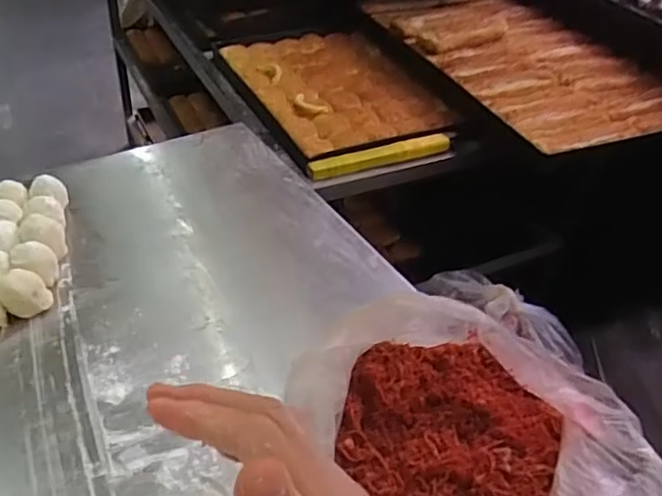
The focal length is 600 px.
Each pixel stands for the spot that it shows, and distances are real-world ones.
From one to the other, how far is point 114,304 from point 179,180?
10.87 inches

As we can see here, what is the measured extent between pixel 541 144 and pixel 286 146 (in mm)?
383

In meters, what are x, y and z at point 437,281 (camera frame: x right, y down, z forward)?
(0.167, 0.053, 0.962)

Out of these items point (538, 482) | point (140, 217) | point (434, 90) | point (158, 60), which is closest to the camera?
point (538, 482)

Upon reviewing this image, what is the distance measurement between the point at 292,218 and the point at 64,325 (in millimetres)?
303

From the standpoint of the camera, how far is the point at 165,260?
76.9 centimetres

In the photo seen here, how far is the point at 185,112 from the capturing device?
1.62 metres

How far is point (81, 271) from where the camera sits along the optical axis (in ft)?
2.22

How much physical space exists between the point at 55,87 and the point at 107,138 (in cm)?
46.6

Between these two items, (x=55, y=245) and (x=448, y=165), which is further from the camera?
(x=448, y=165)

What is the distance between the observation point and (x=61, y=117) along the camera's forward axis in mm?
2441

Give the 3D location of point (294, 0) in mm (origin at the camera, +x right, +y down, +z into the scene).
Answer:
(-73, -497, 1205)

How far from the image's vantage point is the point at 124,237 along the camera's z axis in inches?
31.34

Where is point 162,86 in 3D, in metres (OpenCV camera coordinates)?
(-0.501, -0.480, 1.762)

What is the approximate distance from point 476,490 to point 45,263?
1.545 feet

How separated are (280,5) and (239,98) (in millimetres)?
274

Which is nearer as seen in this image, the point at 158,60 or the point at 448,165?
the point at 448,165

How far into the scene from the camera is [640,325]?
108.2cm

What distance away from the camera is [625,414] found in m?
0.43

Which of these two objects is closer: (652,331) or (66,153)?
(652,331)

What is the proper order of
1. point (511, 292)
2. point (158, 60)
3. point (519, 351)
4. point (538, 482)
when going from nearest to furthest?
point (538, 482), point (519, 351), point (511, 292), point (158, 60)

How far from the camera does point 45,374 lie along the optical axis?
55.1 cm

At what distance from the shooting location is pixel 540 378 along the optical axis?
451mm
